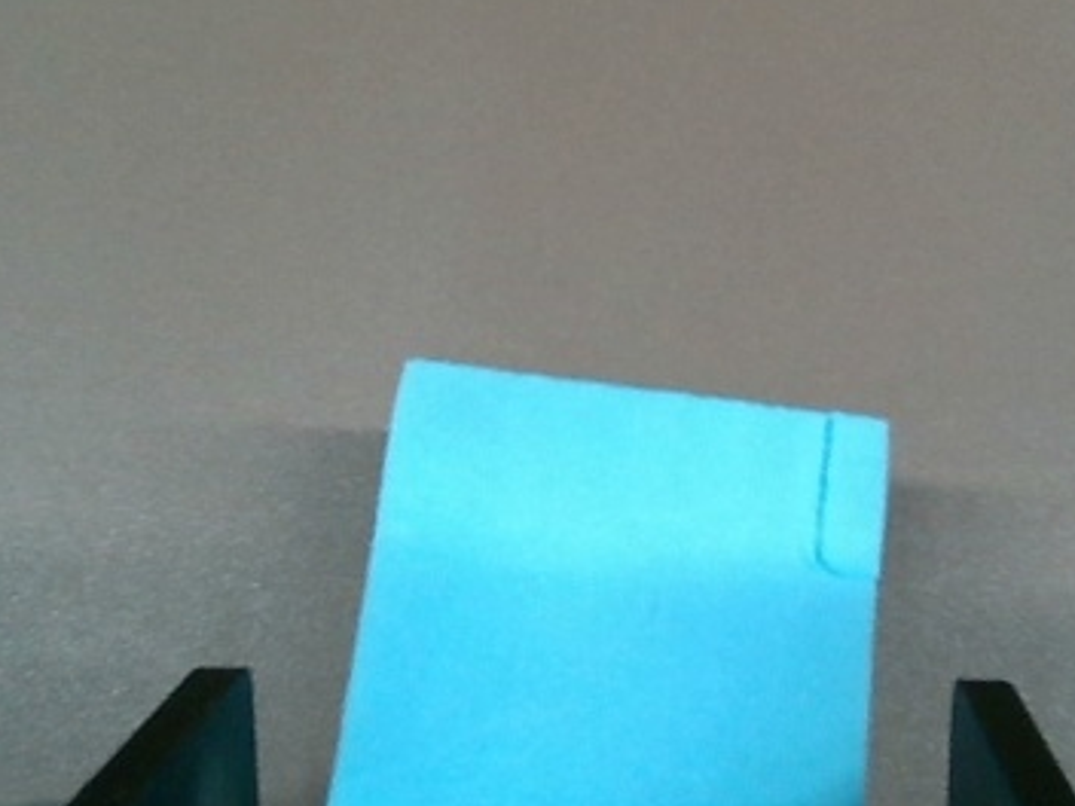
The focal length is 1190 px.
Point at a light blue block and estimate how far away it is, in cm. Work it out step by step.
Location: (603, 749)
Endpoints: (360, 638), (869, 695)
Apparent span = √((869 - 360)² + (695 - 638)²) = 512 px
Actual span ≈ 5.7 cm
Distance from the camera = focal length × actual span / apparent span = 1190 × 5.7 / 512 = 13.2 cm
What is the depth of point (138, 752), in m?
0.126
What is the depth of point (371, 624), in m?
0.130
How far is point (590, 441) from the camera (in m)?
0.138
